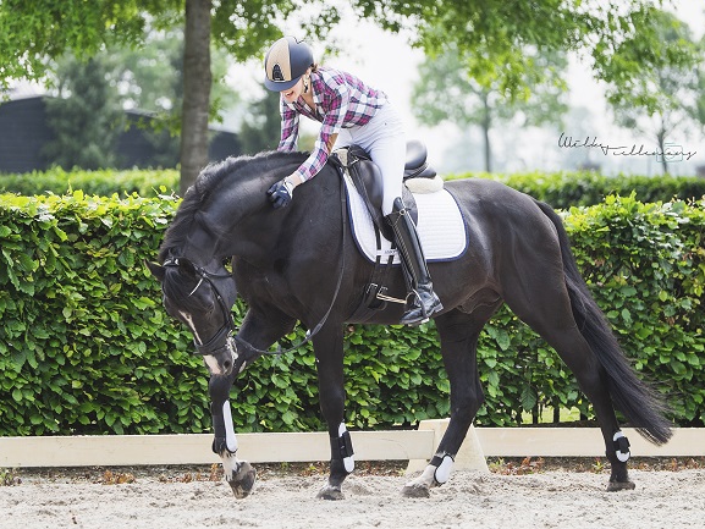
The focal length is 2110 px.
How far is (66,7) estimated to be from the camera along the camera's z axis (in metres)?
22.8

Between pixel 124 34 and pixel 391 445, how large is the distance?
15067 millimetres

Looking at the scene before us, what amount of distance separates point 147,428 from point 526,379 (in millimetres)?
3001

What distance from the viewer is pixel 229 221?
34.3 ft

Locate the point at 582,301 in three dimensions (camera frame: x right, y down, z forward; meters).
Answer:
(1.39, 0.22, 12.73)

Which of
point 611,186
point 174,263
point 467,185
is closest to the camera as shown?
point 174,263

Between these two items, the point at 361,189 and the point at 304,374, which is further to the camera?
the point at 304,374

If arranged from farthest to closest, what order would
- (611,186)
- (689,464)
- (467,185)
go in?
(611,186) > (689,464) > (467,185)

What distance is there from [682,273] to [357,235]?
5077mm

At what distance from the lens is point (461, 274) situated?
1180 centimetres

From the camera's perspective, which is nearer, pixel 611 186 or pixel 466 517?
pixel 466 517

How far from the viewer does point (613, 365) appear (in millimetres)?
12514

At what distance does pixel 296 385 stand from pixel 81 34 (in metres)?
9.52

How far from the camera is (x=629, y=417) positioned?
40.5 feet

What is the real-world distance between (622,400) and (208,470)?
316 centimetres

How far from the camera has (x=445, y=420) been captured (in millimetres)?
13239

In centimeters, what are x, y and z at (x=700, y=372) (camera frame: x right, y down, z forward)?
(264, 81, 1592)

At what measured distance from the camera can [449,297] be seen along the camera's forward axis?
38.5 ft

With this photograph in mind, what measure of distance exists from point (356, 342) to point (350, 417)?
1.96 ft

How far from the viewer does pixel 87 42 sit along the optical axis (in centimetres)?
2358

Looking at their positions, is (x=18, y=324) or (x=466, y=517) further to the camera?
(x=18, y=324)

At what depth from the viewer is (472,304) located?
12.5 m

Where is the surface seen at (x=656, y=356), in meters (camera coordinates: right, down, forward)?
(2.27, 0.68, 15.68)
